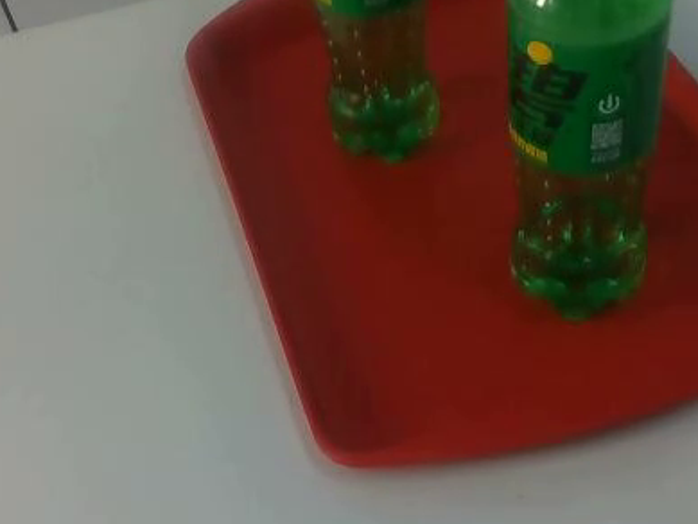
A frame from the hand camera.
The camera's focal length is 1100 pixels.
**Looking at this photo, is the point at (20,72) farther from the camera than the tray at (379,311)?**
Yep.

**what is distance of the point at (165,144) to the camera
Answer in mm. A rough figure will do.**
640 millimetres.

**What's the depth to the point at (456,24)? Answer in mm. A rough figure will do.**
682 millimetres.

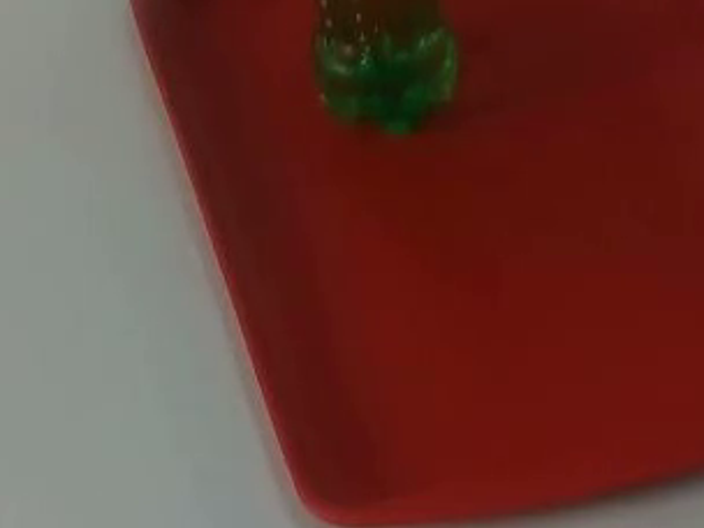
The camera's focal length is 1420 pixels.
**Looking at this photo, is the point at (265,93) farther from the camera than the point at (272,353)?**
Yep.

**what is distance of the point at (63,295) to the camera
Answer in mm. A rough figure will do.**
561 millimetres.

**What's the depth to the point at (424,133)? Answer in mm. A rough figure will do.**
600 millimetres.

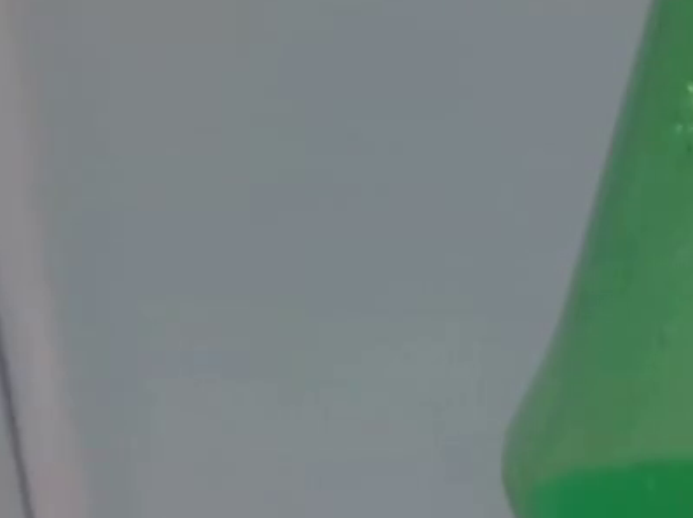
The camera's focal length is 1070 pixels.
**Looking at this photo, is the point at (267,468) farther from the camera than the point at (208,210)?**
Yep.

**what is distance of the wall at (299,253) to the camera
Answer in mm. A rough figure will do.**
358 millimetres.

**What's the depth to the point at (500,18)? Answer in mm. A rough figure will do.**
314 millimetres.

